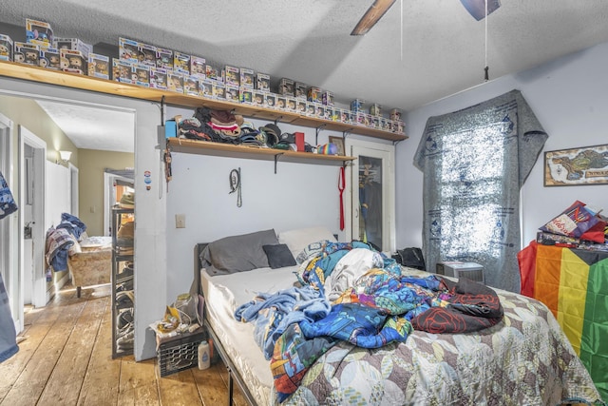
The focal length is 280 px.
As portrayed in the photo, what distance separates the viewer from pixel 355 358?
3.25ft

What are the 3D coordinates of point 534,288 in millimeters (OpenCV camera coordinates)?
(1832, 680, 2209)

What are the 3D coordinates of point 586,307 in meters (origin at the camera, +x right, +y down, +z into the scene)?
(1.93, 0.72, 1.90)

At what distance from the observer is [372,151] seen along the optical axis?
3.73 metres

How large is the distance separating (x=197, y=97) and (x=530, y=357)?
9.02ft

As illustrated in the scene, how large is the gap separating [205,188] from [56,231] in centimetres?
272

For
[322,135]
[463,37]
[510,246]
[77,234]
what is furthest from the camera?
[77,234]

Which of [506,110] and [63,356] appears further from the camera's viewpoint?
[506,110]

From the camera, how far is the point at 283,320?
3.84ft

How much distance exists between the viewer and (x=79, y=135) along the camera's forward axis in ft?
15.6

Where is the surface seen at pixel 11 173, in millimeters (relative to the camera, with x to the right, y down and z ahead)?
(-2813, -284, 2676)

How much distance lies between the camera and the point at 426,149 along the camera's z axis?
351 cm

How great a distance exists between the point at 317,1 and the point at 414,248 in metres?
2.86

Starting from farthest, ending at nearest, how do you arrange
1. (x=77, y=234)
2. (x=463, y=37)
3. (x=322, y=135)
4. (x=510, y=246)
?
(x=77, y=234)
(x=322, y=135)
(x=510, y=246)
(x=463, y=37)

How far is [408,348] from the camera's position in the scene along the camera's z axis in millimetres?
1071

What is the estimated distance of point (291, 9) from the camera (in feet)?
6.04

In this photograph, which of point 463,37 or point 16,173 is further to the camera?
point 16,173

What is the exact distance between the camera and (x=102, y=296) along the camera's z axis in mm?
3826

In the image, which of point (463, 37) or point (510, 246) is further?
point (510, 246)

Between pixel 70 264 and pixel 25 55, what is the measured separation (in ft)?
9.29

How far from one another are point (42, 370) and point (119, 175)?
453cm

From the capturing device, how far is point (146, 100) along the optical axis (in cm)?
235

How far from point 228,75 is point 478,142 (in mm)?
2645
